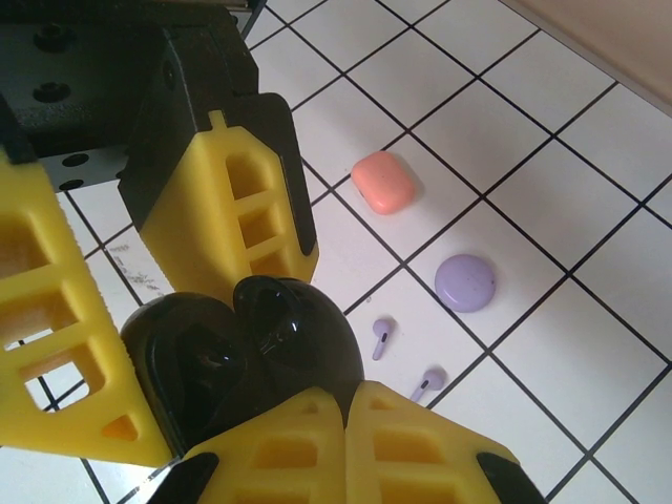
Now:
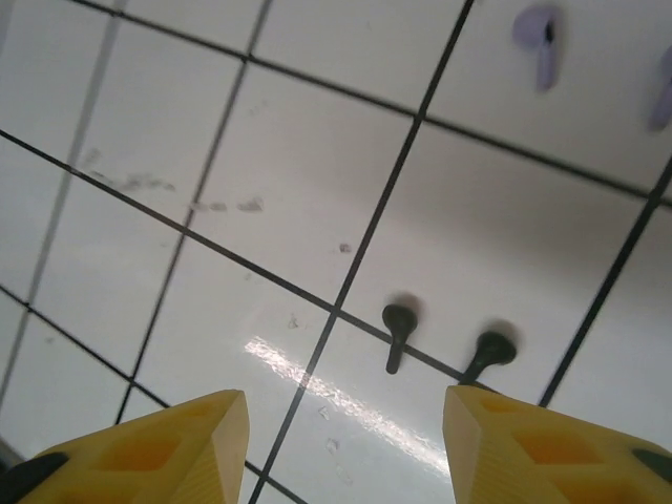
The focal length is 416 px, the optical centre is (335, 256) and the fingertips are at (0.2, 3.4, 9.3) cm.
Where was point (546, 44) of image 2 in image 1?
[381, 341]
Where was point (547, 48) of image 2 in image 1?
[382, 342]
